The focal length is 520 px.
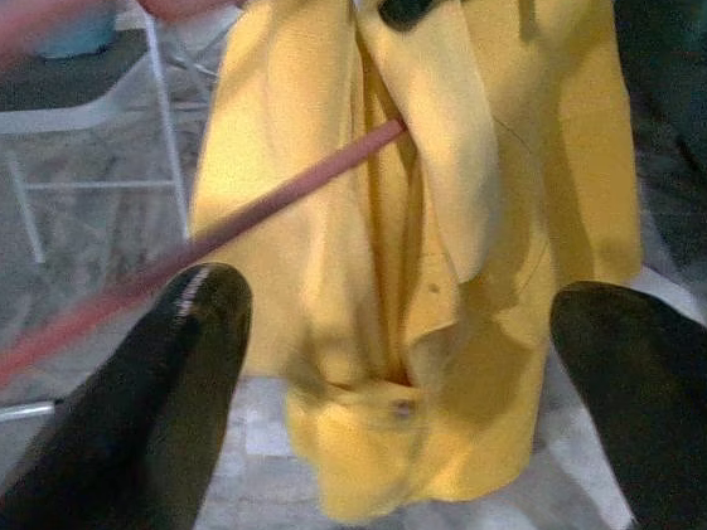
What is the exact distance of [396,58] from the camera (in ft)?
0.57

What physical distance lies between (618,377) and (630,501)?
18 mm

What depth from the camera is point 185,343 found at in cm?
7.2

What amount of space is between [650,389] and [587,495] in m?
0.80

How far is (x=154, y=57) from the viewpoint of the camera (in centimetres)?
104.4

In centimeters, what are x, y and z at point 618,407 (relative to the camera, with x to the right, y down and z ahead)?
(4.1, 2.2, 7.8)

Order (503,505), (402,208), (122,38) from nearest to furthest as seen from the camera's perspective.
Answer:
(402,208)
(503,505)
(122,38)

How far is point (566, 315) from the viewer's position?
0.312 feet

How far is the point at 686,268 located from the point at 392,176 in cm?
105.6

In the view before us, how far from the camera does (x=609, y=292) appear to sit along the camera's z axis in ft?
0.29

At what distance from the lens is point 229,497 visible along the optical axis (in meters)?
0.84

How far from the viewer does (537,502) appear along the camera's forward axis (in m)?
0.76

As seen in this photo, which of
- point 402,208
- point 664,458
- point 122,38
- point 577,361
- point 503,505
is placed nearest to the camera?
point 664,458

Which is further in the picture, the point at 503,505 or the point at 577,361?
the point at 503,505

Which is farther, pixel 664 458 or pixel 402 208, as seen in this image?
pixel 402 208

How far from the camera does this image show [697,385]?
6.3 cm

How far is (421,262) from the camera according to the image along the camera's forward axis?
0.711 feet

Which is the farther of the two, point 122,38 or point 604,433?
point 122,38

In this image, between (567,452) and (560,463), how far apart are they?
23 mm

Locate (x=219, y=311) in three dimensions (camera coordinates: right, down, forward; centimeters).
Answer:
(-2.1, 0.7, 8.3)

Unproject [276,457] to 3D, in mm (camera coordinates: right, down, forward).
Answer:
(-130, 327, 874)

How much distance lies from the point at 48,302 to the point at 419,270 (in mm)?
1196

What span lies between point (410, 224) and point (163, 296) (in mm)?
139
